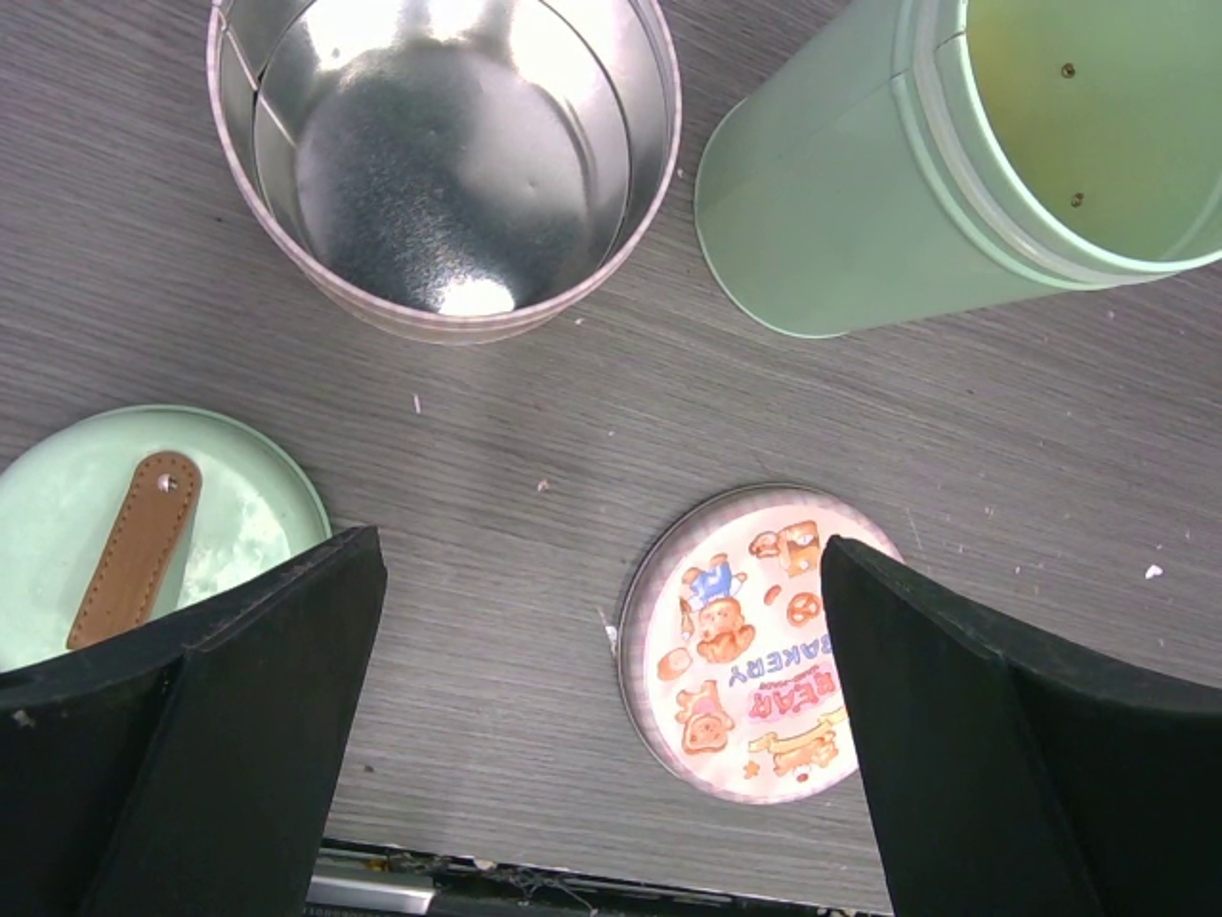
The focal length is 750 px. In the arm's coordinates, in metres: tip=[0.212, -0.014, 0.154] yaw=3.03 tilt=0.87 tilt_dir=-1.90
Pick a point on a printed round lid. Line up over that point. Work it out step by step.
Printed round lid: pixel (728, 663)
Going straight down, the gripper lands at: (508, 492)
Gap right in the picture ≈ 0.086 m
Gap up in the picture ≈ -0.069 m
Picture right, in the arm's axes = (cos(yaw), sin(yaw)) = (cos(3.03), sin(3.03)) = (-0.994, 0.111)
Picture up, in the arm's axes = (-sin(yaw), cos(yaw)) = (-0.111, -0.994)
Move = gap right × picture right + gap up × picture up = 0.086 × (-0.994, 0.111) + (-0.069) × (-0.111, -0.994) = (-0.078, 0.078) m
Goal = tip + move = (0.212, -0.014) + (-0.078, 0.078) = (0.134, 0.064) m
Distance to move = √((-0.078)² + 0.078²) = 0.110 m
Lined up before moving (within 0.02 m)? 0.110 ≥ 0.02, so no
